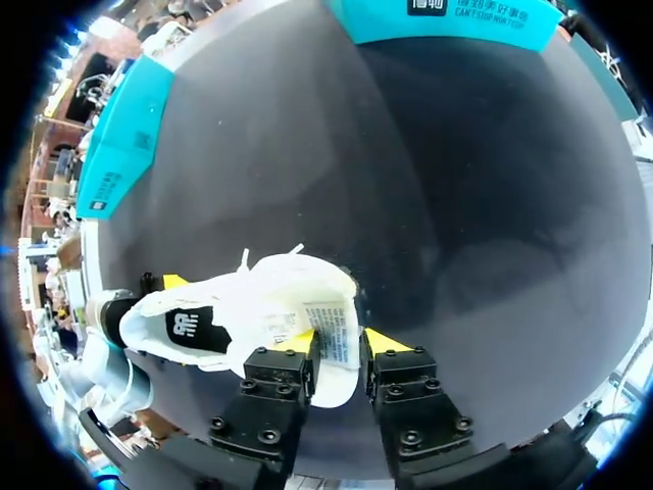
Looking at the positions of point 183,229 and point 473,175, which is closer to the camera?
point 473,175

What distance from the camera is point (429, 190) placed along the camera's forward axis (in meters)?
0.18

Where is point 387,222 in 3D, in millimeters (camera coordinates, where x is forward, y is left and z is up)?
(189, -41, 26)

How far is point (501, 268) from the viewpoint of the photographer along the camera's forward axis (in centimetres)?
16.6

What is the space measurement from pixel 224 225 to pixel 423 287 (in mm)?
227

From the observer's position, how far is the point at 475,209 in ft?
0.56

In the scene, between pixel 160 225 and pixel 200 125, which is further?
pixel 160 225

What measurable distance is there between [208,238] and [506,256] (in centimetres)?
33.7

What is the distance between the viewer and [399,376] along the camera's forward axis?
0.07 metres

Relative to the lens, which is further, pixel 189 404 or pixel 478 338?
pixel 189 404

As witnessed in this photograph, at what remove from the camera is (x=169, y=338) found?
0.659 ft

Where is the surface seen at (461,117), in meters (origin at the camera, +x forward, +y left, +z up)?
(0.168, -0.127, 0.140)

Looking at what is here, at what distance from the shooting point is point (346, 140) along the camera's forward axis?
0.640ft

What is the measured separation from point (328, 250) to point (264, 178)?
10.7 cm

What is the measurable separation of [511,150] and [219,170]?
1.135 ft

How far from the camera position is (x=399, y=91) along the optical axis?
18.1cm

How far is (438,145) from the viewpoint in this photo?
176 millimetres

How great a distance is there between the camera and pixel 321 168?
0.660ft

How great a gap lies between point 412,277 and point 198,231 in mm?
265

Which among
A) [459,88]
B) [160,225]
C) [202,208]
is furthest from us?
[160,225]

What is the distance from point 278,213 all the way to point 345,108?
0.14m

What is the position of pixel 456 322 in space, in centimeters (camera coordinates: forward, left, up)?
(17.7, -11.0, -6.8)

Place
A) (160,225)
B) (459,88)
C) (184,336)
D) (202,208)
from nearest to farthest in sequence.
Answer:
1. (459,88)
2. (184,336)
3. (202,208)
4. (160,225)
